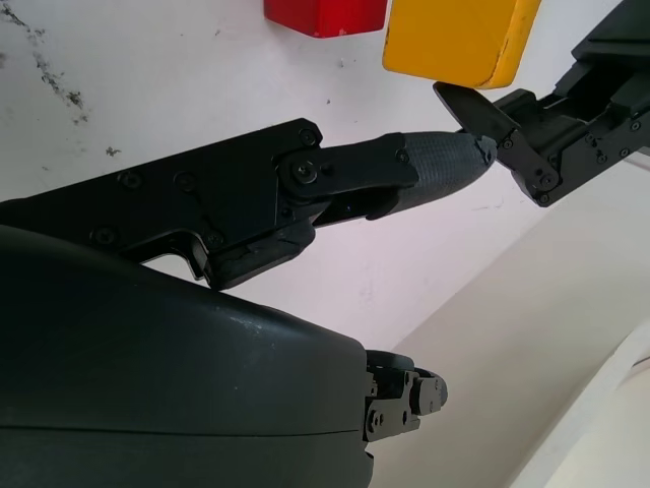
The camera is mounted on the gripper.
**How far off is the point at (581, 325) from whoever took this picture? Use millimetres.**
780 millimeters.

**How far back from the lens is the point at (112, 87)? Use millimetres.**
185 millimeters or so.

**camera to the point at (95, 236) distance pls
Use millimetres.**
Depth: 69 millimeters.

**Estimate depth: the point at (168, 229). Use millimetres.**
74 millimeters.

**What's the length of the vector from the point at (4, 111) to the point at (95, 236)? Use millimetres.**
Approximately 145 millimeters.

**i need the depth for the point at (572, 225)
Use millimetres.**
882 millimeters or so.

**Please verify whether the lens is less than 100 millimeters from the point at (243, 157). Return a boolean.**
true

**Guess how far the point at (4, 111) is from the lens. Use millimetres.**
I'd say 164 millimeters.

